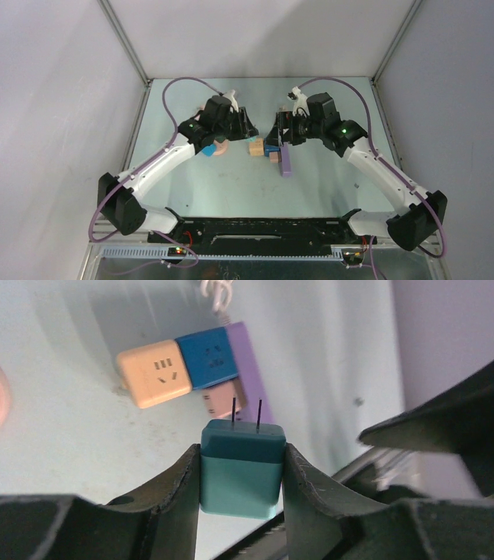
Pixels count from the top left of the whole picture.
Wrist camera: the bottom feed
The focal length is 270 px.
Q: How far is the teal plug at (x=242, y=469) from where the picture was taken?
(1) 0.060 m
(2) 0.028 m
(3) 0.129 m
A: (3) 0.129 m
Q: depth of the blue socket cube at (x=208, y=358)
(1) 0.187 m
(2) 0.295 m
A: (2) 0.295 m
Q: Give me the depth of the purple strip at (x=247, y=361).
(1) 0.167 m
(2) 0.663 m
(3) 0.333 m
(4) 1.319 m
A: (3) 0.333 m
Q: Distance, the small pink cube at (x=221, y=400) to the tan socket cube at (x=155, y=380)?
(1) 0.084 m
(2) 0.174 m
A: (1) 0.084 m
Q: Could you work out the distance between the purple strip at (x=247, y=361) and the blue socket cube at (x=208, y=358)?
(1) 0.037 m
(2) 0.057 m
A: (2) 0.057 m
